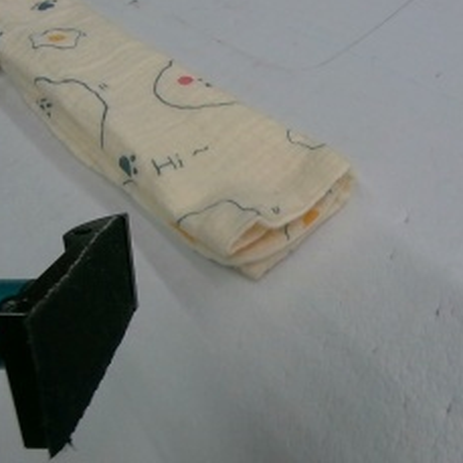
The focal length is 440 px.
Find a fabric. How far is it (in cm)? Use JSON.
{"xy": [237, 180], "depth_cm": 18.1}
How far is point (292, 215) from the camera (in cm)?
16.8
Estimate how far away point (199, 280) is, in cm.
18.0
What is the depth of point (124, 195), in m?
0.21
